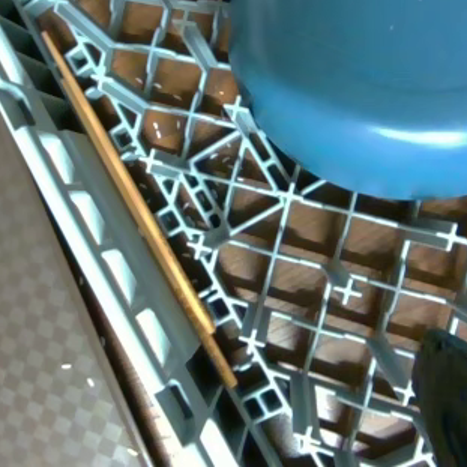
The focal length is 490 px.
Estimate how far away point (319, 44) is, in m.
0.23
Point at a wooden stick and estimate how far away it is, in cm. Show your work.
Location: (186, 295)
Edges: (42, 36), (235, 383)
Size in pixels = √((235 - 42)² + (383 - 36)²) = 397 px
Actual size ≈ 27.6 cm
Distance from the camera = focal length · actual size / size in pixels = 490 · 27.6 / 397 = 34.1 cm
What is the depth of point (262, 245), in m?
0.33
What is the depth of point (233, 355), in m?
0.33
